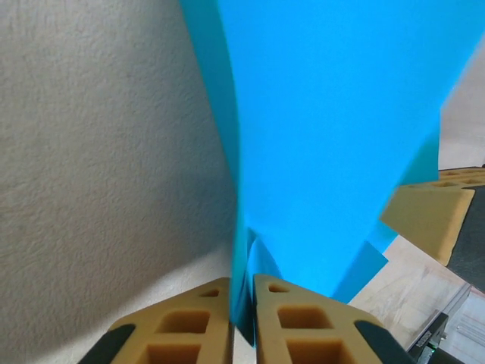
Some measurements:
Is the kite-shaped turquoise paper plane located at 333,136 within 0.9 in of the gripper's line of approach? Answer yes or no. no
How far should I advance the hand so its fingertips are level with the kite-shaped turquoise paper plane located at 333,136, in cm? Approximately 4.8 cm.
